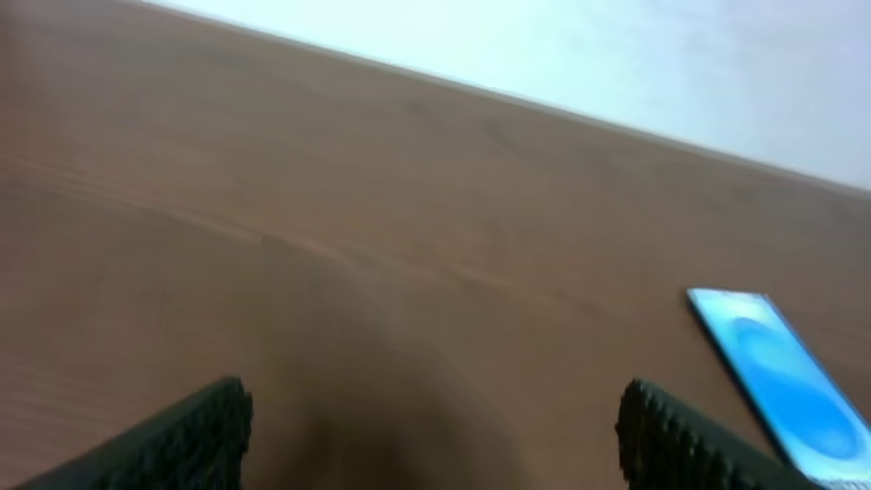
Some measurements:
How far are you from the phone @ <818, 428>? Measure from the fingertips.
That's about 0.297 m.
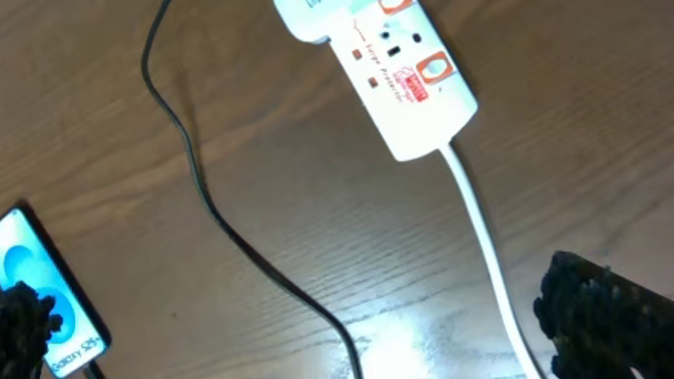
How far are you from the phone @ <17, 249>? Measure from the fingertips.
That's about 0.450 m.
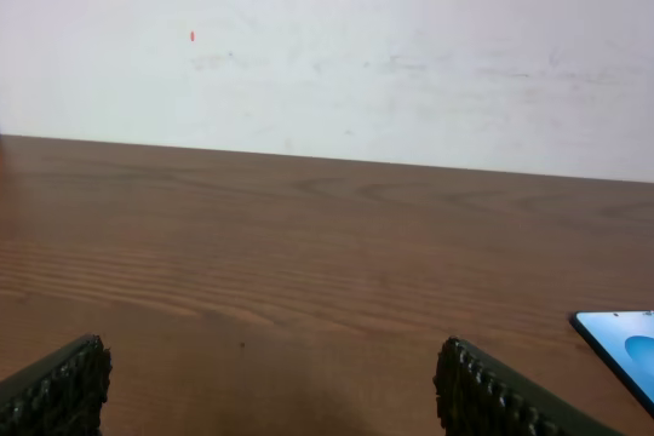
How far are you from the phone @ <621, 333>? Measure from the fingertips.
That's about 0.353 m.
